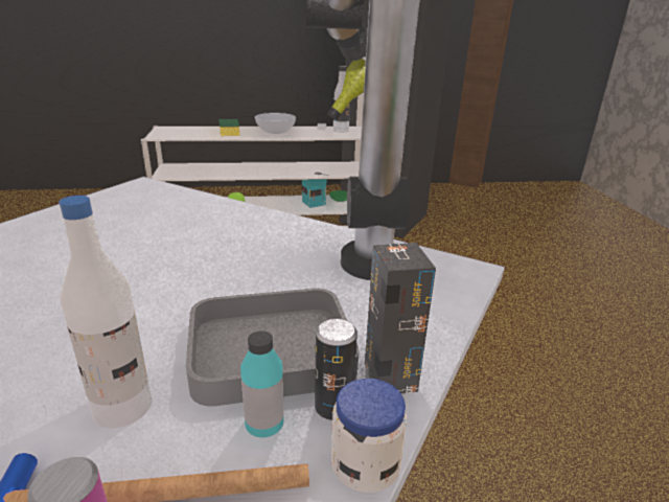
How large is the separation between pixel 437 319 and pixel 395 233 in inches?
71.97

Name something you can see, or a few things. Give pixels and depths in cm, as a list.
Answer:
- jar [368,435]: 50.3 cm
- bottle [101,323]: 54.8 cm
- tray [245,317]: 84.1 cm
- can [333,363]: 59.0 cm

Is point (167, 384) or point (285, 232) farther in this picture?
point (285, 232)

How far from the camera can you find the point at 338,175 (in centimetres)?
178.8

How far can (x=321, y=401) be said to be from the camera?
2.056ft

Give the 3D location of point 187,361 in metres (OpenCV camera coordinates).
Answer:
(-0.208, 0.156, 0.672)

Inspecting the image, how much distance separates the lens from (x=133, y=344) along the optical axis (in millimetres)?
591

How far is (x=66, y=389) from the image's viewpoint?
2.218 feet

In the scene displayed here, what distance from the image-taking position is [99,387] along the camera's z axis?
1.921 ft

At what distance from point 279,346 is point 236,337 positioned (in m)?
0.077

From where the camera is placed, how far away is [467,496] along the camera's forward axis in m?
1.252

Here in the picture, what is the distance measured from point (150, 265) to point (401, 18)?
68.7 centimetres

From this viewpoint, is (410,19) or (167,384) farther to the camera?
(410,19)

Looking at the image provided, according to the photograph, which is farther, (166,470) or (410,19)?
(410,19)

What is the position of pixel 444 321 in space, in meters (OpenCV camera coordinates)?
(0.198, 0.127, 0.853)

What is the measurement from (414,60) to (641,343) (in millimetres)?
1563

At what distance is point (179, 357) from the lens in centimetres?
74.6

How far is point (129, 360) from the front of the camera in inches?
23.22
